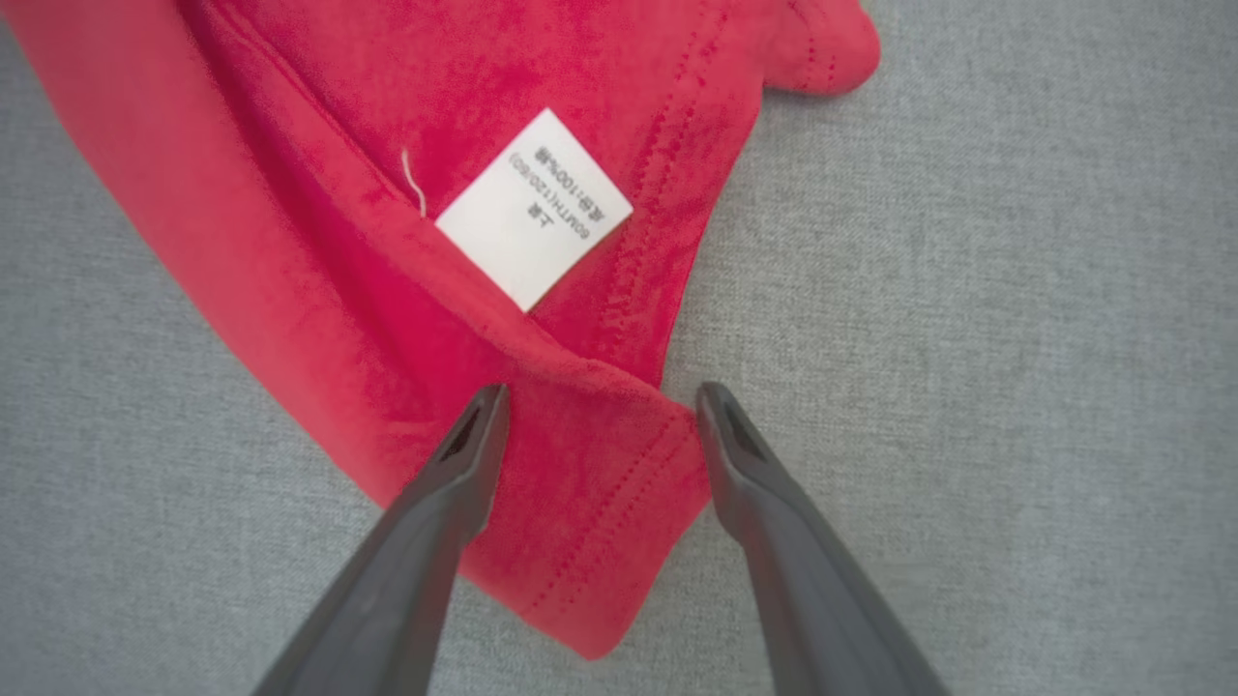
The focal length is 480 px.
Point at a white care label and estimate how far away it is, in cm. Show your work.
Location: (539, 209)
Edges: (478, 266), (591, 158)
Size in the image = √((591 − 478)² + (266 − 158)²) = 156 px
True size ≈ 3.2 cm
Distance from the camera = focal length × true size ÷ size in the image = 480 × 3.2 ÷ 156 = 9.8 cm
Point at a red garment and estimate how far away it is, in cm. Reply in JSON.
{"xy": [243, 104], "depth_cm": 10.1}
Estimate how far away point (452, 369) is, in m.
0.11
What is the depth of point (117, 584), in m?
0.12
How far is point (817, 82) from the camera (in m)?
0.11
